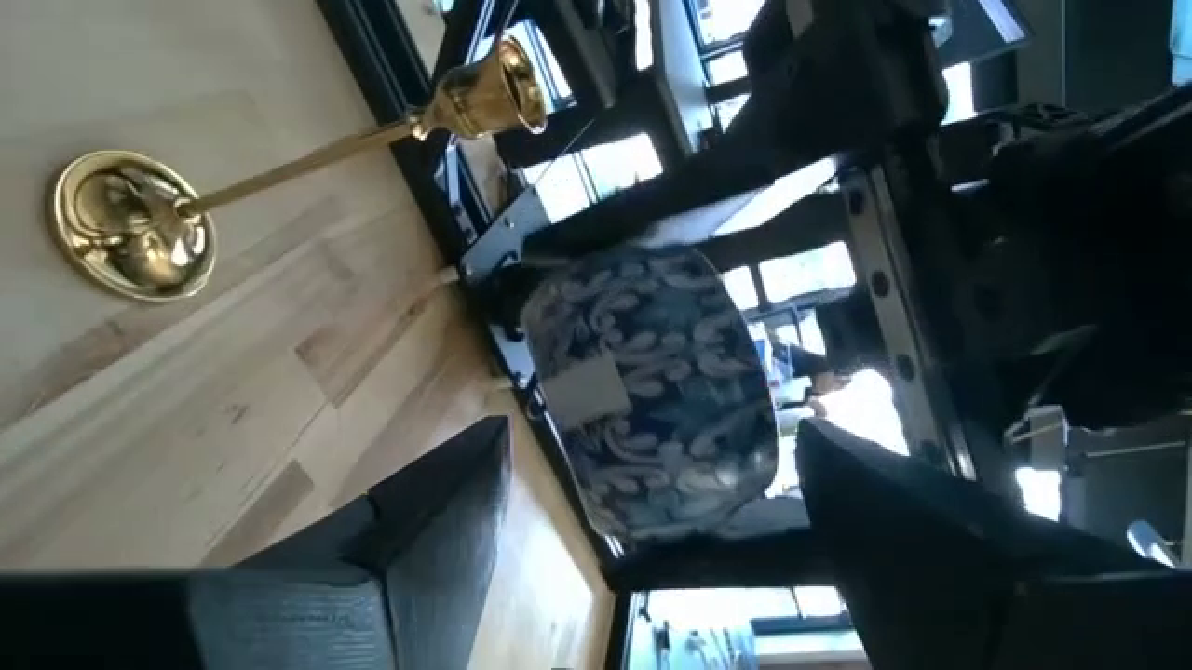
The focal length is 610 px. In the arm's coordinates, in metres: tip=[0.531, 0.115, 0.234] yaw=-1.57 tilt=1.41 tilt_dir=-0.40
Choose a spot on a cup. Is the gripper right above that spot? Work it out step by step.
Cup: at (652, 393)
Going straight down, the gripper lands at: (667, 439)
Error right in the picture ≈ -0.012 m
Error up in the picture ≈ 0.002 m
Picture right, in the arm's axes = (cos(yaw), sin(yaw)) = (cos(-1.57), sin(-1.57)) = (0.001, -1.000)
Picture up, in the arm's axes = (-sin(yaw), cos(yaw)) = (1.000, 0.001)
Move = error right * picture right + error up * picture up = -0.012 * (0.001, -1.000) + 0.002 * (1.000, 0.001) = (0.002, 0.012) m
Target = tip + move = (0.531, 0.115) + (0.002, 0.012) = (0.533, 0.127) m
Distance to move = sqrt(0.002^2 + 0.012^2) = 0.012 m
Lined up (within 0.02 m)? 0.012 < 0.02, so yes
